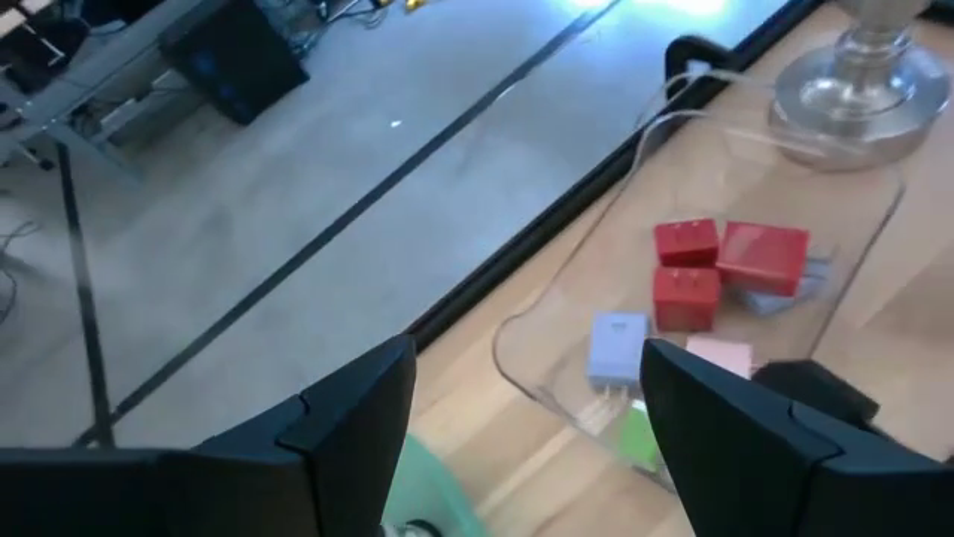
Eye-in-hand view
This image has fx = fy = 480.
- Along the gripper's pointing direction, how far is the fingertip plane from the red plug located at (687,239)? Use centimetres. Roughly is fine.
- ~26cm
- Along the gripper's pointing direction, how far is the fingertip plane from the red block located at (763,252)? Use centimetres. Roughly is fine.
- ~24cm
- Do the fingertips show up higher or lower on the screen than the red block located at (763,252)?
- lower
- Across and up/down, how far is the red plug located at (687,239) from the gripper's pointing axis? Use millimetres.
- right: 148mm, then down: 47mm
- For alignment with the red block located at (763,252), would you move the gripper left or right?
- right
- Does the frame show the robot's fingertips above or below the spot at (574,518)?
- above
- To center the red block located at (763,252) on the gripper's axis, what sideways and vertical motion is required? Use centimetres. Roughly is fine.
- right: 19cm, then down: 5cm
